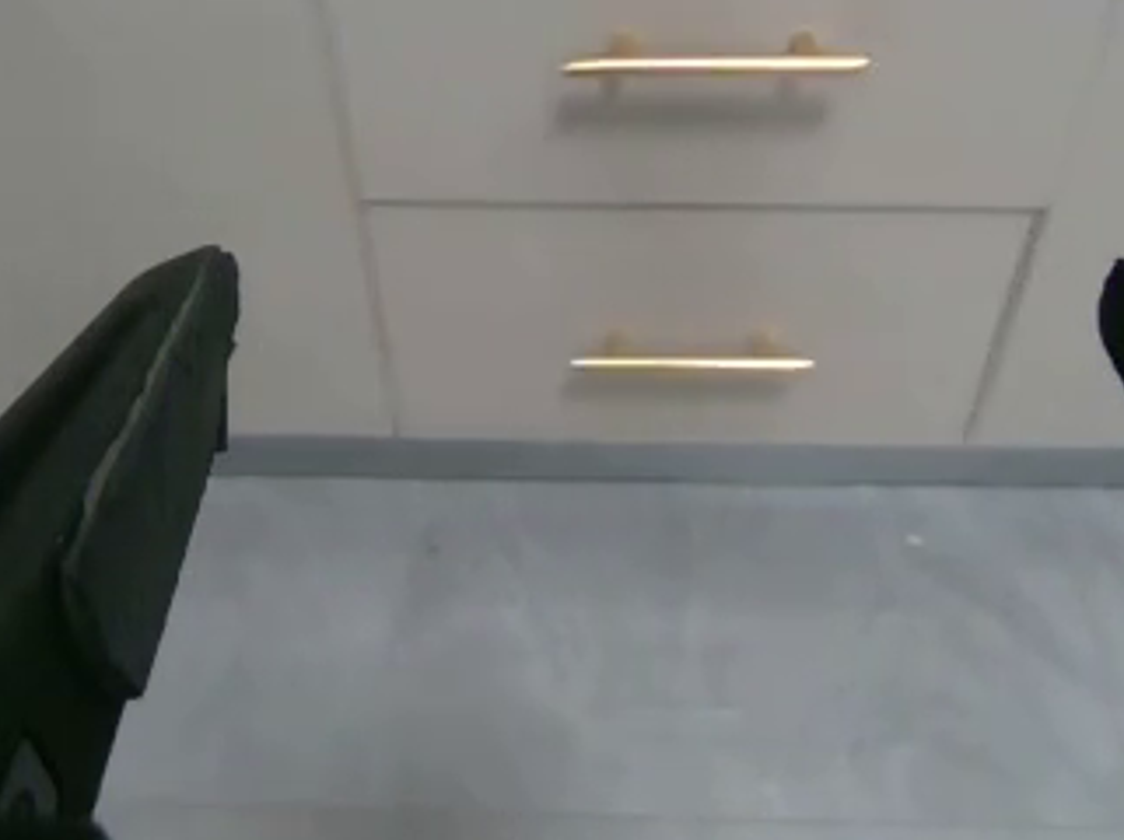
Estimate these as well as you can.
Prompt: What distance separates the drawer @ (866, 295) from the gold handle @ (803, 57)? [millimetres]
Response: 212 mm

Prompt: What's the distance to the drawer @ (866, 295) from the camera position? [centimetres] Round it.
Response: 80 cm

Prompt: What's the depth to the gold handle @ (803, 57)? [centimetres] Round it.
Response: 65 cm

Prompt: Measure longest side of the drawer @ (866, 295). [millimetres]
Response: 433 mm

